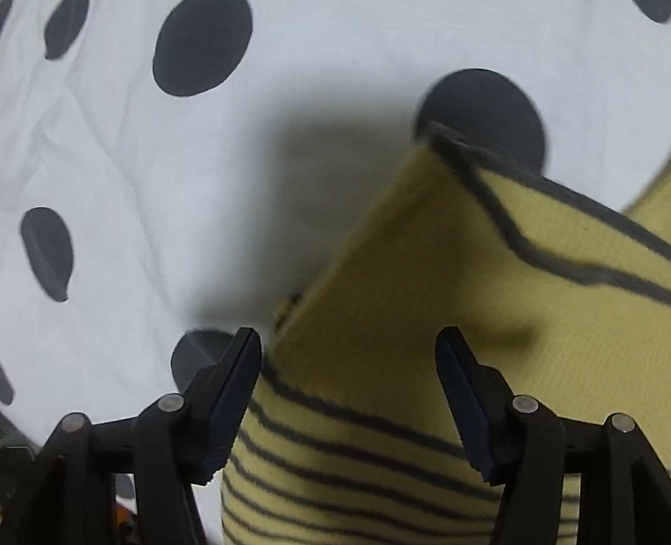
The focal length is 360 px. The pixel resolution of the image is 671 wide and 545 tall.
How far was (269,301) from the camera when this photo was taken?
154 mm

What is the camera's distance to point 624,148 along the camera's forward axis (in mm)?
116

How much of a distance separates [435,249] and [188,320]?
0.393ft

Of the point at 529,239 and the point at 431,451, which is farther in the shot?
the point at 431,451

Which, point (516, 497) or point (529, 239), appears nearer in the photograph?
point (516, 497)

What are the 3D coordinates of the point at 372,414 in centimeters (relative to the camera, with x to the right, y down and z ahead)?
(1.6, 6.2, 14.7)

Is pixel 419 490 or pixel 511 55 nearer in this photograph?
pixel 511 55

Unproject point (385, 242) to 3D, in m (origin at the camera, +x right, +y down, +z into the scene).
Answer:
(0.018, -0.011, 0.131)

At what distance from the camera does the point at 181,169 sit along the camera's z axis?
0.496ft

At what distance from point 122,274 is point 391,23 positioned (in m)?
0.182

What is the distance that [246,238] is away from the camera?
0.151m

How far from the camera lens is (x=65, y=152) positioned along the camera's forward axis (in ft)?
0.537

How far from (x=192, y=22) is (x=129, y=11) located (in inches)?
2.28

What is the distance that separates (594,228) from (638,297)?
48 millimetres

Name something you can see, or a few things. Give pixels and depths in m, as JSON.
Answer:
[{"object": "sweater", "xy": [554, 324], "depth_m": 0.132}]

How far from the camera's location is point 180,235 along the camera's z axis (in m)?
0.157

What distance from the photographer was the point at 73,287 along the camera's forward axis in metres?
0.179

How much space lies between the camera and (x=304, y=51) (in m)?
0.133
